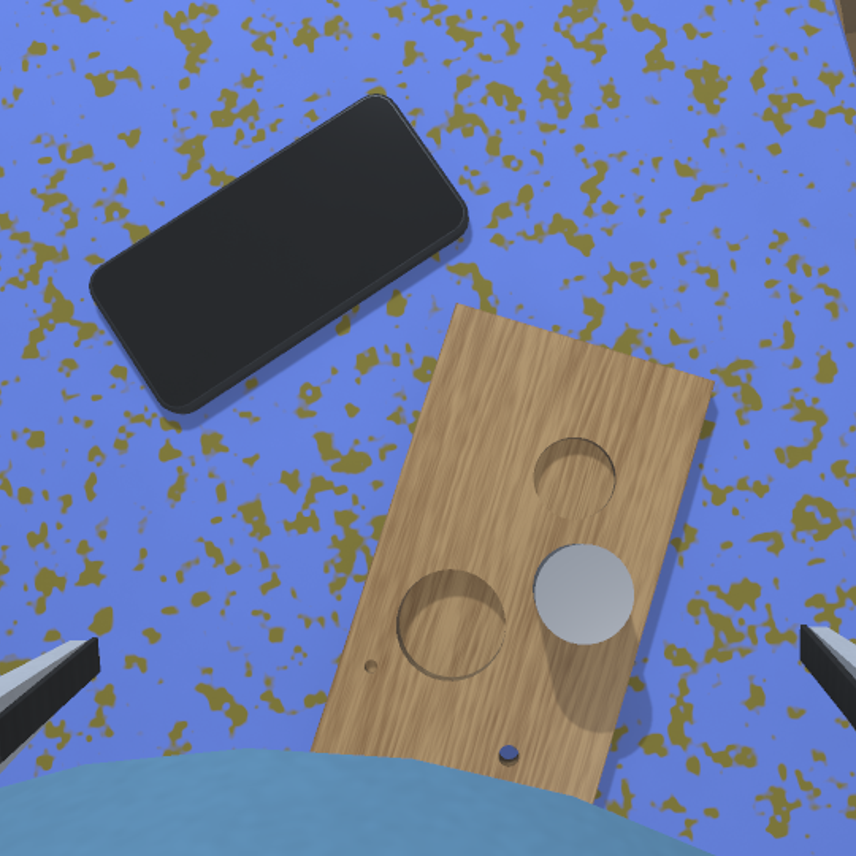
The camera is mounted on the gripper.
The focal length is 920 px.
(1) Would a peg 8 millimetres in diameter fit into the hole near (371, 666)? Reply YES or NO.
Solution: NO
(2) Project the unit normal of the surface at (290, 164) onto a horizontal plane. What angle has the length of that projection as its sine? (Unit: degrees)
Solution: 0
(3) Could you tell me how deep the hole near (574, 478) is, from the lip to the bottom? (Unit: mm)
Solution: 6
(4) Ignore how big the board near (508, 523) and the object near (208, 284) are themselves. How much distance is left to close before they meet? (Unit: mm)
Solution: 23
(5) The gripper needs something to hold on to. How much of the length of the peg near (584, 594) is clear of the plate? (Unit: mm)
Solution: 32
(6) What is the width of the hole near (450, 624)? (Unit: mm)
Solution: 40
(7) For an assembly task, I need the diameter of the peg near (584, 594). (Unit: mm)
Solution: 33
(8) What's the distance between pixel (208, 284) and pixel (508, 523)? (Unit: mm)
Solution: 148
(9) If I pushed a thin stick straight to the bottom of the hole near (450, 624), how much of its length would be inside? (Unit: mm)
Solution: 10
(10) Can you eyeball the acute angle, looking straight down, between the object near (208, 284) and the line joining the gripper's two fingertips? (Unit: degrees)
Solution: 33
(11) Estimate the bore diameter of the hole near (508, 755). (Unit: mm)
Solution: 8
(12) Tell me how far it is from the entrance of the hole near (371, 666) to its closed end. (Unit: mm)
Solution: 3
